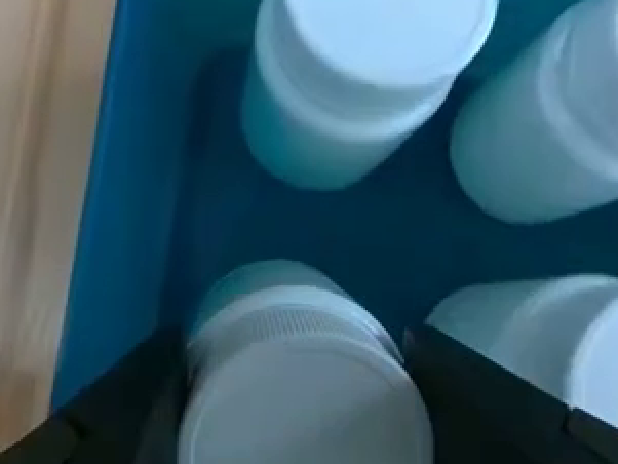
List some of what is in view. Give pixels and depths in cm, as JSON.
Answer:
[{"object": "white pill bottle", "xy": [300, 438], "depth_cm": 8.8}]

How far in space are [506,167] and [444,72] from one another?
5.4cm

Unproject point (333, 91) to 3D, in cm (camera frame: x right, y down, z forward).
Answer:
(0.4, -2.4, 11.5)

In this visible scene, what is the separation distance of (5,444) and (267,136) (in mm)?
98

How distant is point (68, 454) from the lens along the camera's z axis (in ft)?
0.206

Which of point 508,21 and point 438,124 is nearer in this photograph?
point 508,21

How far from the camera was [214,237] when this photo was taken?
0.559 ft

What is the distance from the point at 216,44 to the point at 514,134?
7.6 cm

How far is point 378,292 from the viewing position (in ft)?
0.575

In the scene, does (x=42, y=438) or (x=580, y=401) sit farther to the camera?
(x=580, y=401)

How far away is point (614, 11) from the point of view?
11.8cm

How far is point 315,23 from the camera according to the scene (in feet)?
0.353

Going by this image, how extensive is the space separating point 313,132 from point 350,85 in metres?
0.021

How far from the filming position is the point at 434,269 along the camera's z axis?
179 mm

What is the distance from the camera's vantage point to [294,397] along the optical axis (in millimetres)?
88

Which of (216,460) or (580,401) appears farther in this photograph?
(580,401)

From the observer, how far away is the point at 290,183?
175 mm

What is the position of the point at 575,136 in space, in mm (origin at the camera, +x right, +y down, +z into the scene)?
(50, -18, 132)
